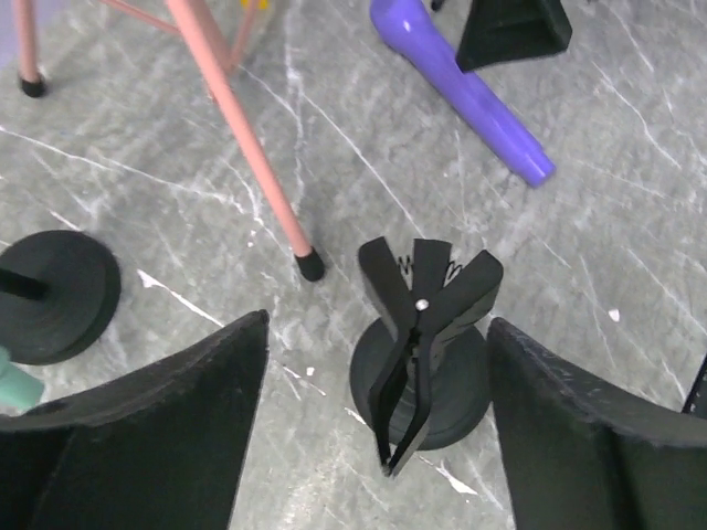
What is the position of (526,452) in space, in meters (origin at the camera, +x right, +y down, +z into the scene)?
(0.038, 0.041, 0.102)

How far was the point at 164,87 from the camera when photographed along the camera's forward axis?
485 mm

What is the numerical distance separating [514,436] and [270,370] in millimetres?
293

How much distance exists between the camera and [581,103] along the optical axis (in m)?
0.421

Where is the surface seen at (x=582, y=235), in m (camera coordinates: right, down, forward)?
(0.192, -0.024, 0.383)

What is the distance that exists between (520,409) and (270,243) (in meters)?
0.334

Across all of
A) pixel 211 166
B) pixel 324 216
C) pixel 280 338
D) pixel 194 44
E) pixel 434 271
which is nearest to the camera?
pixel 434 271

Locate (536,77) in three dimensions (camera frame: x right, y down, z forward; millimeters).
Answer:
(173, -177, 436)

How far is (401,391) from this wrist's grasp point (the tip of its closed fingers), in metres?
0.029

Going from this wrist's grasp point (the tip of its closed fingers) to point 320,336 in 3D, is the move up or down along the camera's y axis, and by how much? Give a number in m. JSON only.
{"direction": "down", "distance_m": 0.039}

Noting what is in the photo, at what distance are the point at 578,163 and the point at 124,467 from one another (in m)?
0.420

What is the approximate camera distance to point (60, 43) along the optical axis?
51.9 centimetres

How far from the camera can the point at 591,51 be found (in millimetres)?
437

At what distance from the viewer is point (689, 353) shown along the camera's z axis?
34.2cm

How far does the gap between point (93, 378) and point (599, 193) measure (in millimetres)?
446

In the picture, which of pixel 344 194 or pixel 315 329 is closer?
pixel 315 329

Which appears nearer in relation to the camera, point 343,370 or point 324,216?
point 343,370

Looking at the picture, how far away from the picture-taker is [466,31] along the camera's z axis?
0.292 metres

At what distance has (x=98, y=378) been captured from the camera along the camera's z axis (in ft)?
1.311

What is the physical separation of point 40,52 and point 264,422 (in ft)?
1.468

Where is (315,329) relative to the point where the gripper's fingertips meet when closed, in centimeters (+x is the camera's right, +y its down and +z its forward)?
(-3.7, 3.4, 23.9)

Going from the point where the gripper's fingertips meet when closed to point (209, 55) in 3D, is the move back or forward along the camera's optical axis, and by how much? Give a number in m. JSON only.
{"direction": "forward", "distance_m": 0.145}

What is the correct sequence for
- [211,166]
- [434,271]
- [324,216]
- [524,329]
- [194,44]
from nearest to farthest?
[434,271]
[194,44]
[524,329]
[324,216]
[211,166]

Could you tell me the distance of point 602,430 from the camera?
6.4cm

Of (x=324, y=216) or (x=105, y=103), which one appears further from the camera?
(x=105, y=103)

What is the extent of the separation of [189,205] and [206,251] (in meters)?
0.048

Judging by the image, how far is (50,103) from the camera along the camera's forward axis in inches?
19.50
